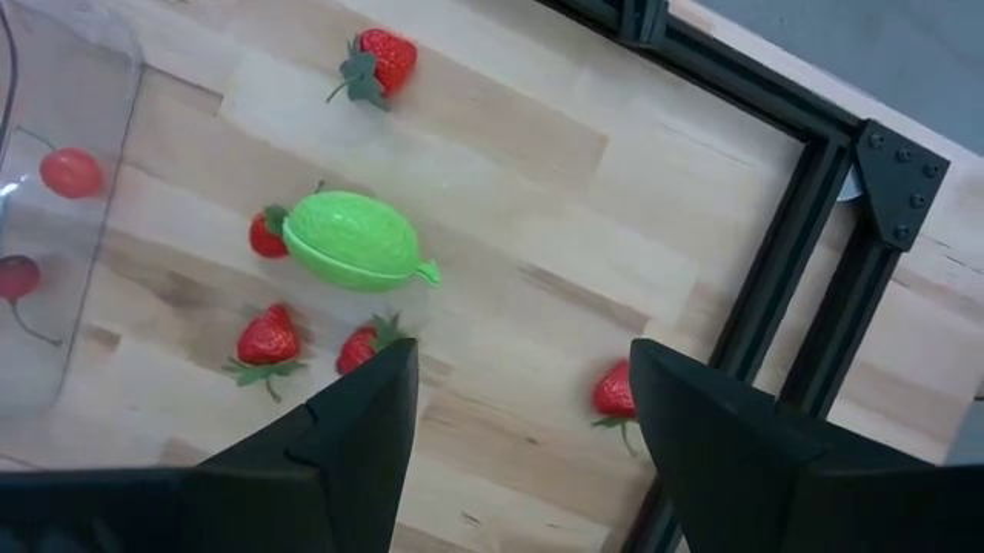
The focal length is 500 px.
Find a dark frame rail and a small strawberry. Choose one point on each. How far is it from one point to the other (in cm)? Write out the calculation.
Dark frame rail: pixel (849, 140), depth ≈ 29.6 cm
Small strawberry: pixel (380, 332), depth ≈ 28.3 cm
Gap in the image plane ≈ 29.8 cm
Depth gap = 29.6 − 28.3 = 1.3 cm
Total distance = √(gap in the image plane² + depth gap²) = √(29.8² + 1.3²) = 29.8 cm
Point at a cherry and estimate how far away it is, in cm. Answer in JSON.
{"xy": [28, 271], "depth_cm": 27.1}
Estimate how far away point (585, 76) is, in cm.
29.5
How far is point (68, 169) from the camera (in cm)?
26.7
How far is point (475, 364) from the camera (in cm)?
30.0
